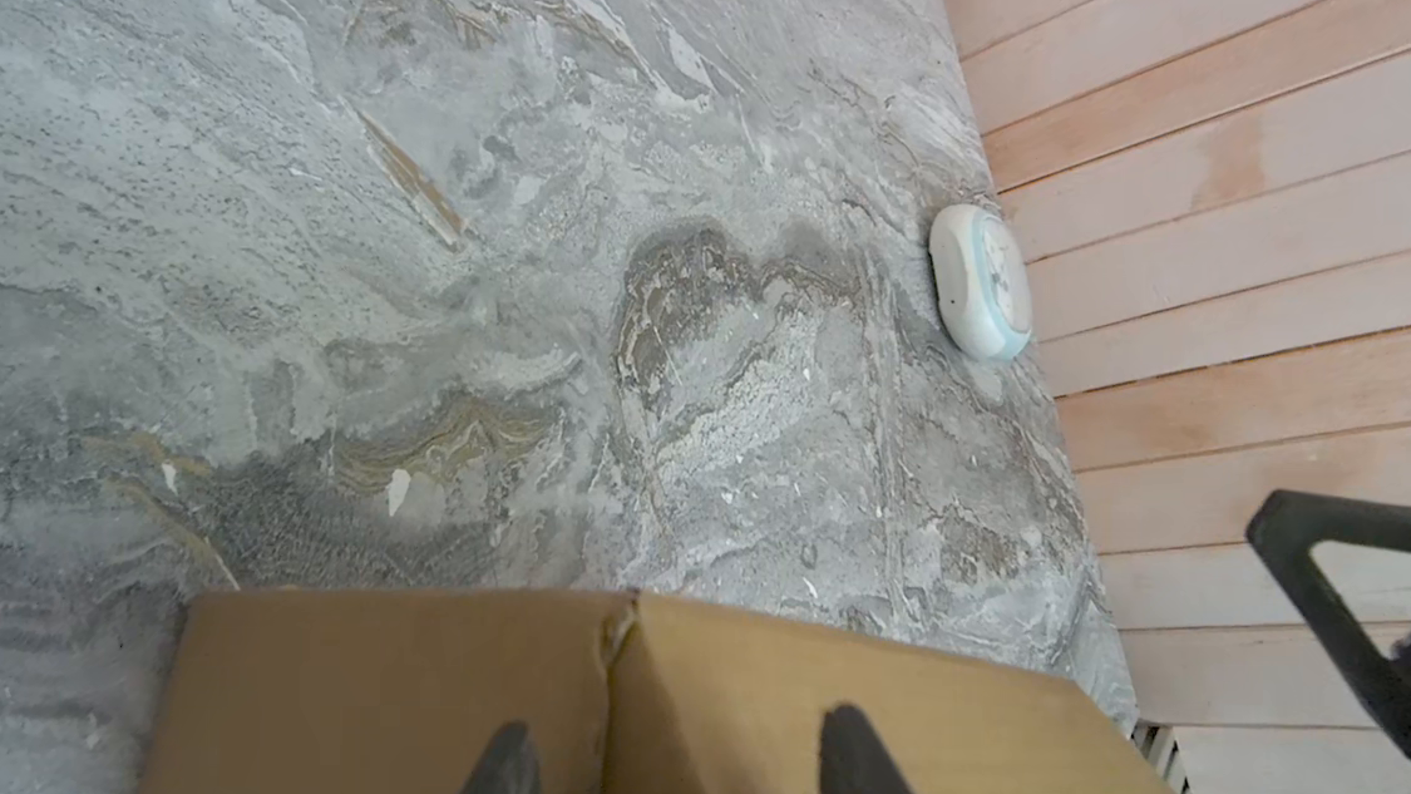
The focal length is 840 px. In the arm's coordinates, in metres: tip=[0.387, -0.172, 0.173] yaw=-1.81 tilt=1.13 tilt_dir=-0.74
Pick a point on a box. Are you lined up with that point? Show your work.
Box: pixel (338, 701)
Spot straight below the gripper: (631, 765)
Error right in the picture ≈ 0.000 m
Error up in the picture ≈ 0.007 m
Picture right, in the arm's axes = (cos(yaw), sin(yaw)) = (cos(-1.81), sin(-1.81)) = (-0.237, -0.972)
Picture up, in the arm's axes = (-sin(yaw), cos(yaw)) = (0.972, -0.237)
Move = error right * picture right + error up * picture up = 0.000 * (-0.237, -0.972) + 0.007 * (0.972, -0.237) = (0.007, -0.002) m
Target = tip + move = (0.387, -0.172) + (0.007, -0.002) = (0.394, -0.174) m
Length of the move = sqrt(0.007^2 + (-0.002)^2) = 0.007 m
Lined up (within 0.02 m)? 0.007 < 0.02, so yes
